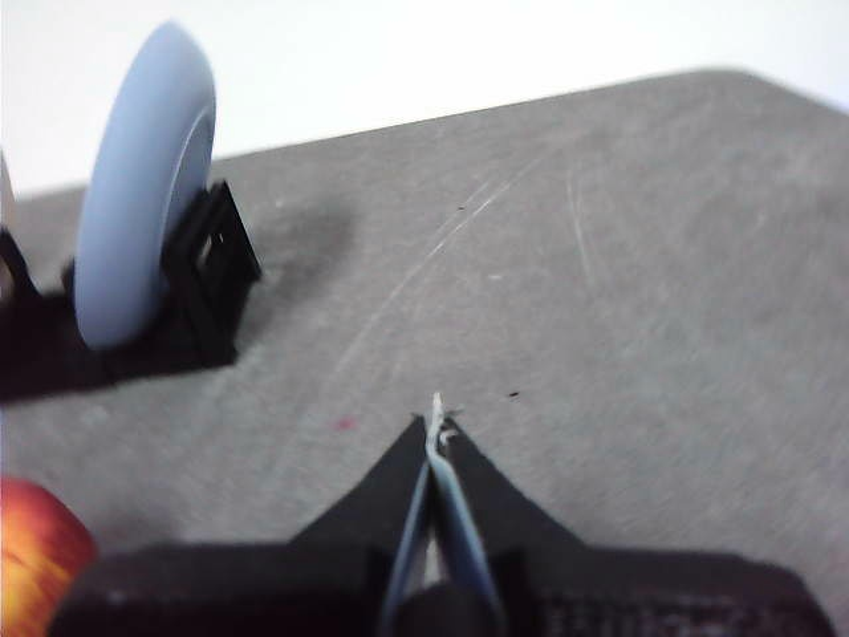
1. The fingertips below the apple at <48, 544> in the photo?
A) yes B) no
B)
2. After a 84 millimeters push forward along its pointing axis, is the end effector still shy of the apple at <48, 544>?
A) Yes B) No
B)
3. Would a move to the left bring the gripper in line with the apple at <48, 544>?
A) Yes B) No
A)
